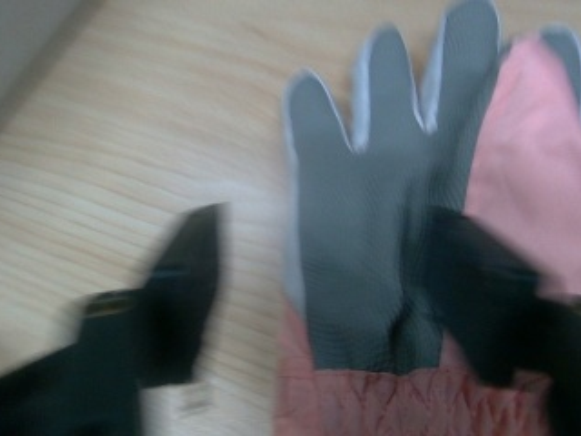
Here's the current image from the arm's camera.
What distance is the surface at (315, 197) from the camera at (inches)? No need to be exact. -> Roughly 5 inches from the viewpoint.
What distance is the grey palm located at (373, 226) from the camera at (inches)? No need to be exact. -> Roughly 4 inches from the viewpoint.
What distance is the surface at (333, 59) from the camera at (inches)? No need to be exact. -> Roughly 8 inches from the viewpoint.
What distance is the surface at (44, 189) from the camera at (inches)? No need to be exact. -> Roughly 7 inches from the viewpoint.
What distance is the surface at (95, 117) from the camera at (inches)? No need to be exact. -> Roughly 8 inches from the viewpoint.
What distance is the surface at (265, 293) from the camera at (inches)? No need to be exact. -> Roughly 6 inches from the viewpoint.
